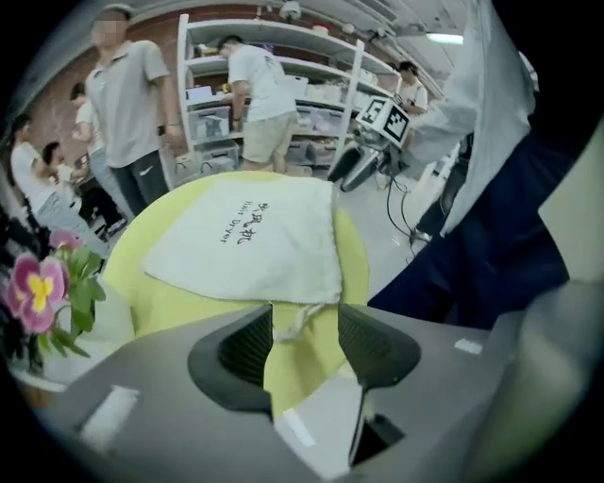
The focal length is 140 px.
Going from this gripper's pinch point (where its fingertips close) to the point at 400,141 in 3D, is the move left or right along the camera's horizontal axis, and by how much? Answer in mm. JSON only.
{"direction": "right", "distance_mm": 165}

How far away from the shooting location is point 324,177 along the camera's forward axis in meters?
1.902

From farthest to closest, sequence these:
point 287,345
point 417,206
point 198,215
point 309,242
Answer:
point 417,206
point 198,215
point 309,242
point 287,345

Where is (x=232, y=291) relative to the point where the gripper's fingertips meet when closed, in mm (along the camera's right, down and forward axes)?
(-90, 9, 38)

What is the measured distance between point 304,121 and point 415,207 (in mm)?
1894

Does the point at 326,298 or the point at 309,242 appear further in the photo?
the point at 309,242

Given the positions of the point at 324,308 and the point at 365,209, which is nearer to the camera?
the point at 324,308

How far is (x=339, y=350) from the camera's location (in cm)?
12.6

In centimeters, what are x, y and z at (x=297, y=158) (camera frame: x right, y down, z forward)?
(-7.9, -103.0, 172.0)

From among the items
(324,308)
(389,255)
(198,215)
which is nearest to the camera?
(324,308)

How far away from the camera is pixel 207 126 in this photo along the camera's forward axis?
102.5cm

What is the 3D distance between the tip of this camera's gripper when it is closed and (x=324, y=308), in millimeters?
58

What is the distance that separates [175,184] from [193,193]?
969 mm

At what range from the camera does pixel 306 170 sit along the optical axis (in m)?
1.717

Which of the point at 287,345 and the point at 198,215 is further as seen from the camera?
the point at 198,215

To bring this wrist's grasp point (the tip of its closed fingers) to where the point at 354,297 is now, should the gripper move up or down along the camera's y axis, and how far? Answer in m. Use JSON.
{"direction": "down", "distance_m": 0.023}

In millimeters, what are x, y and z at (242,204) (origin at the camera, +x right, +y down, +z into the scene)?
(-118, -64, 255)

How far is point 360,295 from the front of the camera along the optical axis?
0.555 feet

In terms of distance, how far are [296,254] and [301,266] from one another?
19mm

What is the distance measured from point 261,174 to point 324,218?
10.70 inches

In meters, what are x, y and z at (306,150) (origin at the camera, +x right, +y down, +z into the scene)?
(0.031, -1.133, 1.679)

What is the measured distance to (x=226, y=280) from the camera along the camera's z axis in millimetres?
156

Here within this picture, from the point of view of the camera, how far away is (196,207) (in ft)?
0.831

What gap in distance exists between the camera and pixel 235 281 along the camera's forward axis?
15.6cm

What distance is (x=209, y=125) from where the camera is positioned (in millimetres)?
1026

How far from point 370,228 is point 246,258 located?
4.484ft

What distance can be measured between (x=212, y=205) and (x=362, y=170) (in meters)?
0.299
